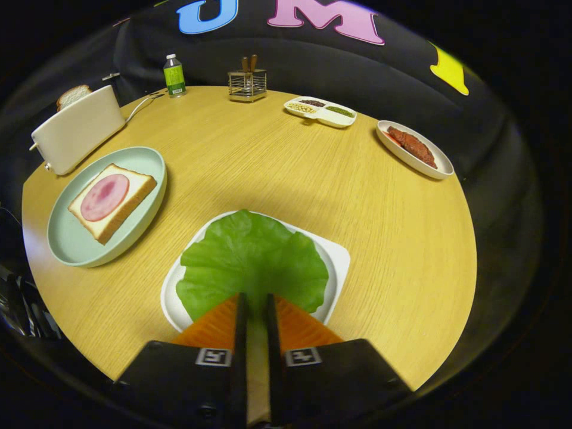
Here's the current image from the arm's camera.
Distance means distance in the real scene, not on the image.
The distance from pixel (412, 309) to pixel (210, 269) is 213 millimeters.
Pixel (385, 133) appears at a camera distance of 350 millimeters.
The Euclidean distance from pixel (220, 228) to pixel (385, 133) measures 396 millimeters.
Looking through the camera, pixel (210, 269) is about 145 millimeters away.
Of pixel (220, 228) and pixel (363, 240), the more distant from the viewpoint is pixel (363, 240).
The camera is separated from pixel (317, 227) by 210 millimeters.
